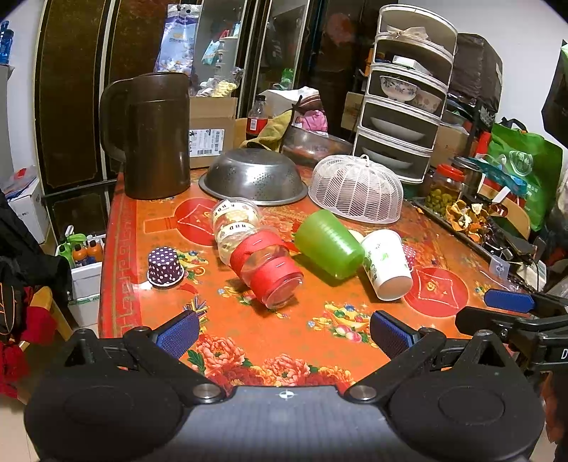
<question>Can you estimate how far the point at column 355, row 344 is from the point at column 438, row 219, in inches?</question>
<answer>approx. 19.2 inches</answer>
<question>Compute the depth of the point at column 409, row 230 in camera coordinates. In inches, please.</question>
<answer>approx. 21.5 inches</answer>
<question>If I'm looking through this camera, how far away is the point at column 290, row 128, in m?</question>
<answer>approx. 0.719 metres</answer>
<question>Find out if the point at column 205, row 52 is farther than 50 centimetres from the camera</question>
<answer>yes</answer>
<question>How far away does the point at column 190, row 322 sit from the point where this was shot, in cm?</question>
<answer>approx. 12.4 centimetres</answer>
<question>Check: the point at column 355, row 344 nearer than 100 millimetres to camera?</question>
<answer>no</answer>
